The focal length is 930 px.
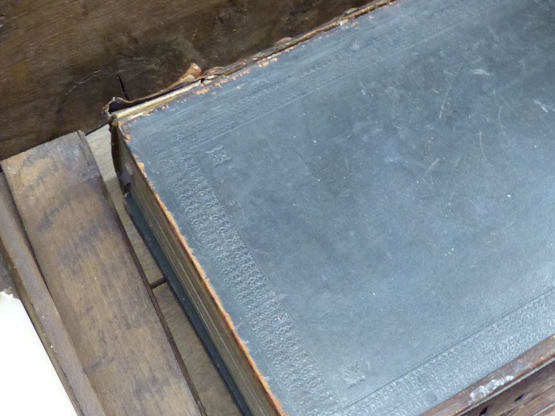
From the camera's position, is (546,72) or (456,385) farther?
(546,72)

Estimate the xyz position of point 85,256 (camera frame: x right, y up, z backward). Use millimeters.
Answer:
(-198, -49, -968)

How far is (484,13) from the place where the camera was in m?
1.01

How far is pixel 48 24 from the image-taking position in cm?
93

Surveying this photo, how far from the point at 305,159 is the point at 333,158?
0.03 meters

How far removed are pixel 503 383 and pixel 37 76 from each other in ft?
1.91

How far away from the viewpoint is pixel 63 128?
1086 mm

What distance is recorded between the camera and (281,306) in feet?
2.77

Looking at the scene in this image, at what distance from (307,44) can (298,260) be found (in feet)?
0.81

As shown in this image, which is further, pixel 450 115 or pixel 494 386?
pixel 450 115

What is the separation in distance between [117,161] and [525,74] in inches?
17.3

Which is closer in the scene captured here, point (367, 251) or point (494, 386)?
point (494, 386)

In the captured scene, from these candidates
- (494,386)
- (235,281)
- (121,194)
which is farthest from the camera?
(121,194)

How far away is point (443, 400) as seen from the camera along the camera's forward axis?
78cm

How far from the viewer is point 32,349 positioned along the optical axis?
895mm

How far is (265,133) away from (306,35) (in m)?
0.13

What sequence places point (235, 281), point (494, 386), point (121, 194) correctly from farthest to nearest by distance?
point (121, 194) > point (235, 281) > point (494, 386)

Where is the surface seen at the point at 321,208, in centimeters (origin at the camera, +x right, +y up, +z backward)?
(4, 0, -90)

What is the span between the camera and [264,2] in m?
1.11

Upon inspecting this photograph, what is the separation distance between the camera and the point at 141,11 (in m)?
0.99

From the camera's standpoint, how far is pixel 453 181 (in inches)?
36.5

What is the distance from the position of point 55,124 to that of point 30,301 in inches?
11.1

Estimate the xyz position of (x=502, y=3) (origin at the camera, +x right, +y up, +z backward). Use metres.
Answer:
(0.25, 0.22, -1.02)
